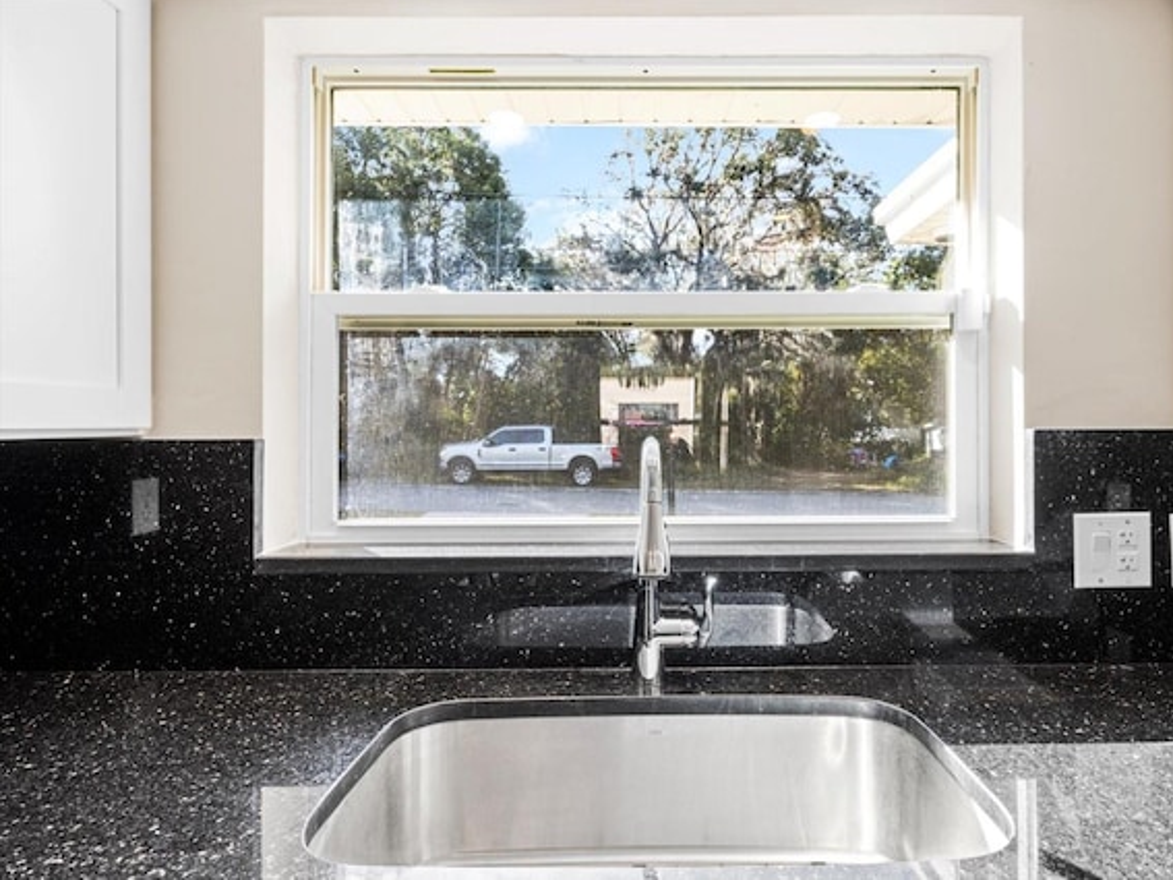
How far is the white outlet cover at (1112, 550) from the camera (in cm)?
139.8
